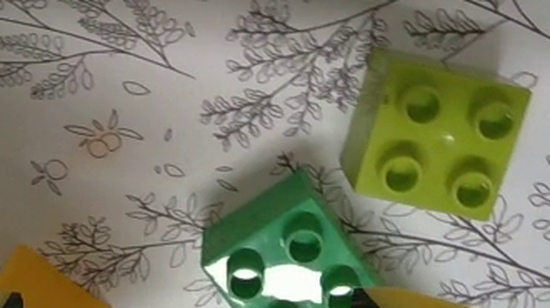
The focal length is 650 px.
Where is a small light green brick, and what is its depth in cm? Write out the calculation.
Pixel: (434, 127)
Edge pixels: (354, 116), (511, 156)
Size in the image = sqrt((511 - 354)^2 + (156 - 116)^2) = 162 px
Actual size ≈ 3.5 cm
Depth = focal length * actual size / size in the image = 650 * 3.5 / 162 = 14.0 cm
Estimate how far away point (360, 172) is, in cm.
14.5
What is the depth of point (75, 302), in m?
0.171
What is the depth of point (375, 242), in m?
0.169
